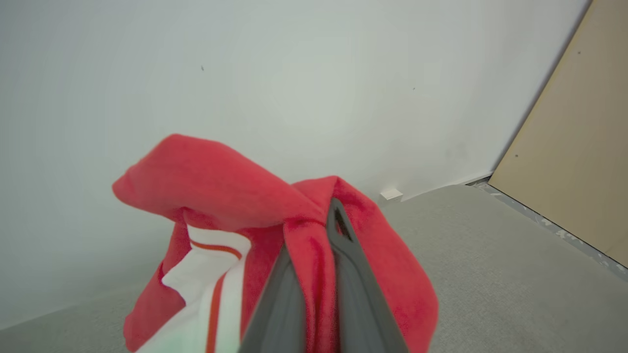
- I'd like the distance from the camera to the point at (47, 17). Use inches.
- 11.7in
- farther from camera: the point at (166, 63) or the point at (451, 174)?
- the point at (451, 174)
- Which is the more faraway one, the point at (134, 82) or the point at (466, 106)?
- the point at (466, 106)
- Is it the case that the point at (502, 115) is closer to the camera than the point at (117, 37)? (Y/N)
- N
- Could you tell me how far apart the point at (134, 82) and the point at (451, 174) really are in inches?
- 40.2in
- Next, the distance between the point at (47, 17) and the point at (502, 115). Use inches.
- 47.3in
